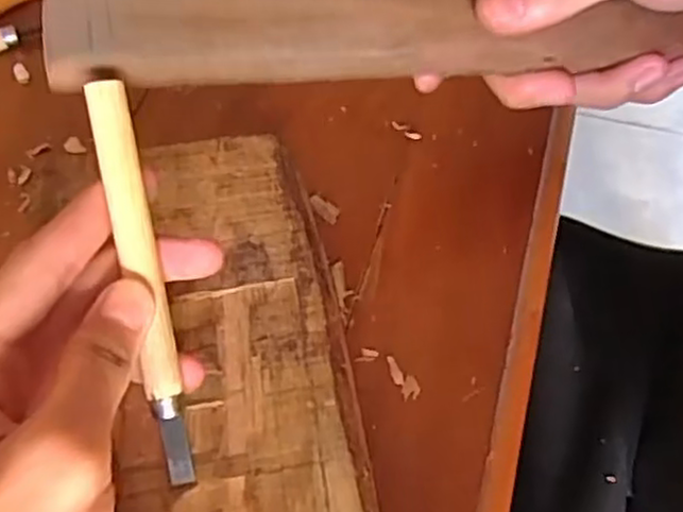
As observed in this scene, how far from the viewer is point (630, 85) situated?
283mm

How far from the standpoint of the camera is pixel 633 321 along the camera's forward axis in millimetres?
410

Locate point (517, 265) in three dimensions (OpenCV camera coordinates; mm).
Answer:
(77, 4, 327)

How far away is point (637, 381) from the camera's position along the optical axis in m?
0.380

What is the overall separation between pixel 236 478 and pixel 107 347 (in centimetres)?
6.3

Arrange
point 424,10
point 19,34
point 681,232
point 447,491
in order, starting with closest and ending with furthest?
point 424,10, point 447,491, point 19,34, point 681,232

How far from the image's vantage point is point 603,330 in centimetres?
40.4

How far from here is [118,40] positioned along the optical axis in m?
0.234

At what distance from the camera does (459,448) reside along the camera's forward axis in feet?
0.957

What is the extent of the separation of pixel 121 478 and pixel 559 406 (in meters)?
0.226

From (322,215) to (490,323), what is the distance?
89 mm

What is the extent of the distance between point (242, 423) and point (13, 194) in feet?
0.564

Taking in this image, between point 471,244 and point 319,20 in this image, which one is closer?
point 319,20

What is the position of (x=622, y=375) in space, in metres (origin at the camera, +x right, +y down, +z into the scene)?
(0.144, 0.061, 0.384)

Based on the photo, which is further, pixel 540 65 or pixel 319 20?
pixel 540 65

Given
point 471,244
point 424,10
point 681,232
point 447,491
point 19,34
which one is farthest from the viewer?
point 681,232

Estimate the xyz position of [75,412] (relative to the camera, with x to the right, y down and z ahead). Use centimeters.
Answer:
(-6.6, 3.9, 19.3)

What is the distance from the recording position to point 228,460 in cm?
25.0

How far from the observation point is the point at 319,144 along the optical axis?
1.176 feet

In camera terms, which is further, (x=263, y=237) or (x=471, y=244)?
(x=471, y=244)

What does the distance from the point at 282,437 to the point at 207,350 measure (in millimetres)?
42

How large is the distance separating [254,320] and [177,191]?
66mm

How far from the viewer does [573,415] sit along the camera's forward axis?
14.92 inches
